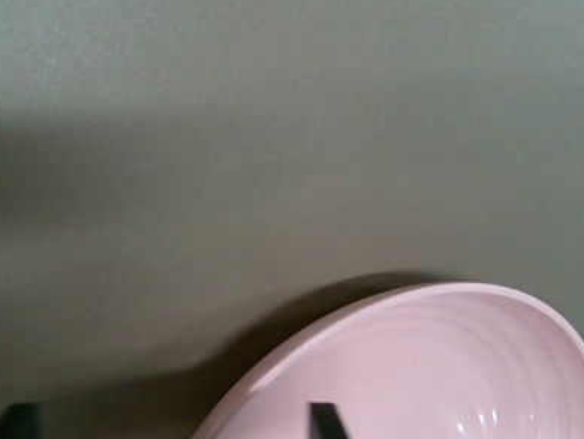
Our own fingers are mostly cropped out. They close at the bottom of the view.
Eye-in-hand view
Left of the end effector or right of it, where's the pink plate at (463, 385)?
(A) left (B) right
(B) right

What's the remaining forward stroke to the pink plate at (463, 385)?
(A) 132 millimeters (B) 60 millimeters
(B) 60 millimeters

